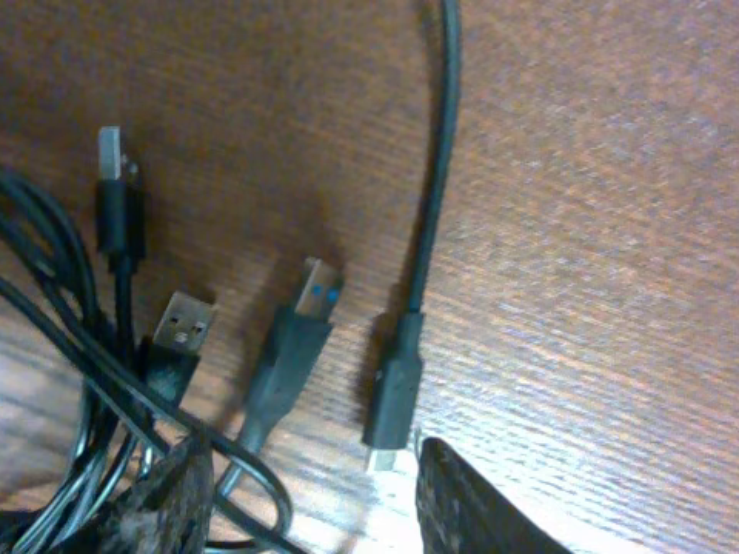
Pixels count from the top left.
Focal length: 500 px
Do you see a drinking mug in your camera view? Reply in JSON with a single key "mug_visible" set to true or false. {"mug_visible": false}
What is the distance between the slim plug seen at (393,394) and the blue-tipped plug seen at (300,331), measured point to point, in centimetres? 2.9 cm.
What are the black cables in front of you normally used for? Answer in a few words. Charging devices and transferring data
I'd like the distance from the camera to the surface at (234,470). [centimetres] 12.9 cm.
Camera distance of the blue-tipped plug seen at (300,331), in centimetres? 11.9 cm.
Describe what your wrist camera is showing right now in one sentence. Several black cables with metal-tipped plugs lie on a brown, speckled surface, with a bundle of cable on the left and dark gripper fingers at the bottom edge.
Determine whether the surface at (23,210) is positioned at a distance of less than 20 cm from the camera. Yes.
